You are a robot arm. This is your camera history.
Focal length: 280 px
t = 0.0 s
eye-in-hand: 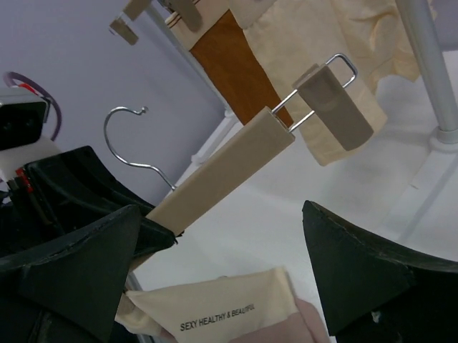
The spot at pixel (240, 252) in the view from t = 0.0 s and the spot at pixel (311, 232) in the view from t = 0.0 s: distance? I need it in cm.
About 39.3 centimetres.
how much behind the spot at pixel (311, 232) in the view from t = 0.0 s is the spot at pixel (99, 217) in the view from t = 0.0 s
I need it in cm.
About 8.3 centimetres.
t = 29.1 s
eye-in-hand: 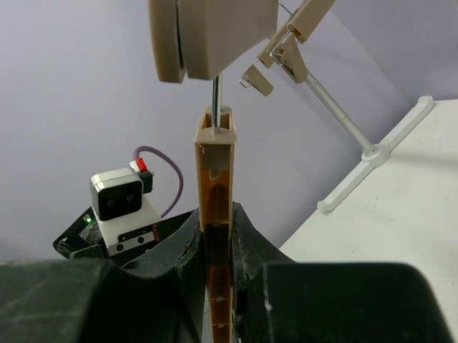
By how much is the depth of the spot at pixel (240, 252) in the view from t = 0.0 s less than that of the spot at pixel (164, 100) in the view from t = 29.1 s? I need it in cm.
16.2 centimetres.
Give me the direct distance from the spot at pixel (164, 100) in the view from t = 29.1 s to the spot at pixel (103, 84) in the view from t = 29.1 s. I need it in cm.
About 14.2 centimetres.
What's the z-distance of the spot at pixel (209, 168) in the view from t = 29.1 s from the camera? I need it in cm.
About 9.0 centimetres.
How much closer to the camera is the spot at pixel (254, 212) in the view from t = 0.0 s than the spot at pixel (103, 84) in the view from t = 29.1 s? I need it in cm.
9.4 centimetres.
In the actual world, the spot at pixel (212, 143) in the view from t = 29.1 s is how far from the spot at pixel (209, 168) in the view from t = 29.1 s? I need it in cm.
About 1.0 centimetres.
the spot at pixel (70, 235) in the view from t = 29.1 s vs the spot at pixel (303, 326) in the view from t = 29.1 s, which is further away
The spot at pixel (70, 235) in the view from t = 29.1 s.
